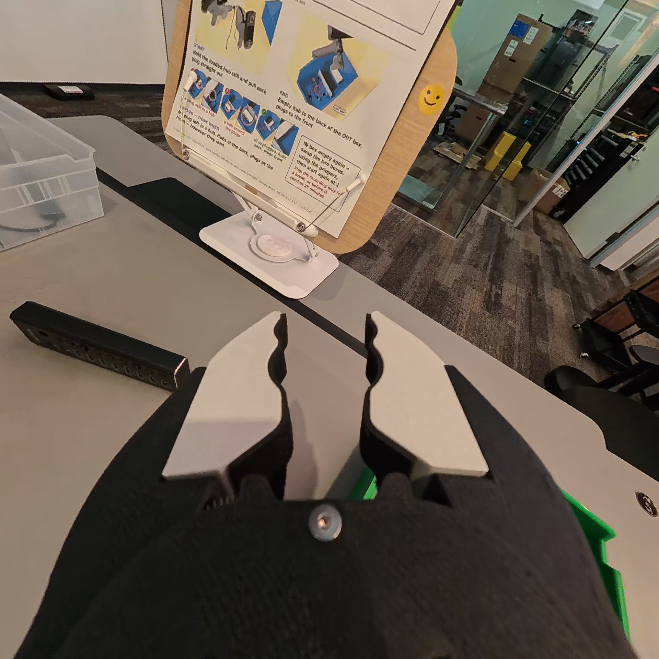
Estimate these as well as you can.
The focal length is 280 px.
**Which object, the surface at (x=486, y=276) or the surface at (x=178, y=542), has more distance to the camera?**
I think the surface at (x=486, y=276).

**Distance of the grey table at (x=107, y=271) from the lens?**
Somewhere near 0.39 m.

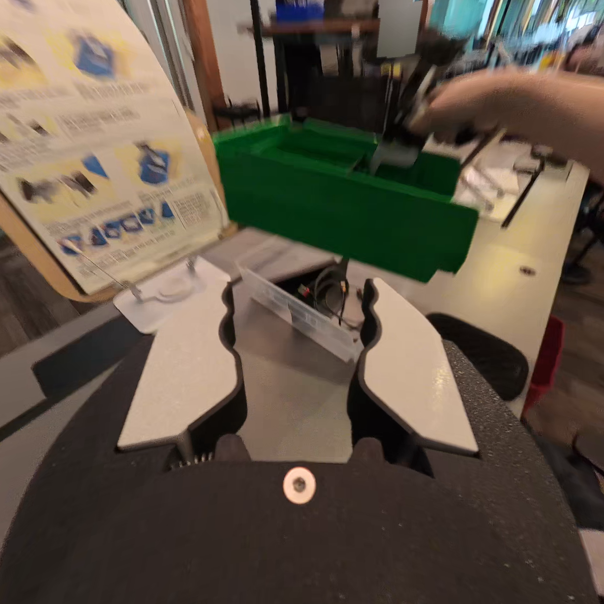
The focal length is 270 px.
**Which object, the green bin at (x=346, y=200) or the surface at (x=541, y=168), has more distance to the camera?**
I think the surface at (x=541, y=168).

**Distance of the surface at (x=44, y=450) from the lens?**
Somewhere near 0.39 m.

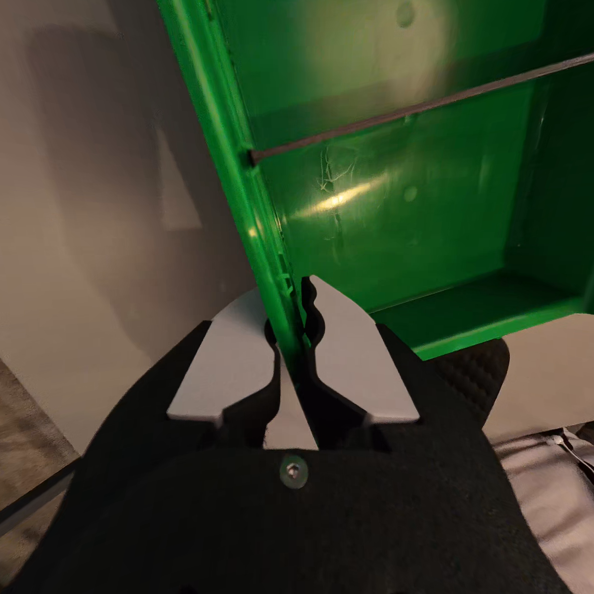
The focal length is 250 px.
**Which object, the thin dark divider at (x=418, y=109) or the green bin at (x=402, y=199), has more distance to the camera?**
I think the green bin.

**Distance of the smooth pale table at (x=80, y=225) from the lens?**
Somewhere near 0.15 m.

